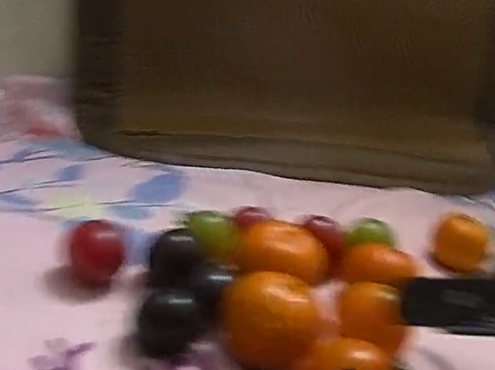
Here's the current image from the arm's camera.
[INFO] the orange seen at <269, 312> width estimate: 39 mm
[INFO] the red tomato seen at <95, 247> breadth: 25 mm
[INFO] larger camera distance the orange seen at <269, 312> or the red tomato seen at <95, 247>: The red tomato
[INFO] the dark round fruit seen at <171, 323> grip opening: 26 mm
